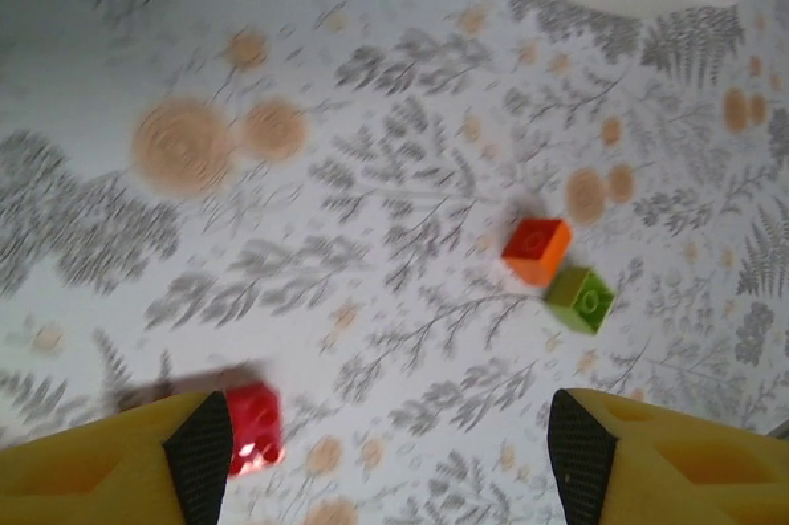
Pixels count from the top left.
Input: After mirroring the image left-to-right, which would appear higher, the green lego located at (580, 297) or the red lego located at (252, 403)?
[a] the green lego [b] the red lego
Output: [a] the green lego
Input: Would the horizontal pixel coordinate of the centre be smaller than that of the red lego located at (252, 403)?
[a] no [b] yes
Output: [a] no
Input: If the green lego located at (580, 297) were turned to face toward the red lego located at (252, 403), which way would it face in the image, left or right?
[a] right [b] left
Output: [b] left
Input: Suppose the red lego located at (252, 403) and the green lego located at (580, 297) were aligned directly in front of the lens, one behind the other. Which would be hidden, the red lego located at (252, 403) or the green lego located at (580, 297)?
[a] the green lego [b] the red lego
Output: [a] the green lego
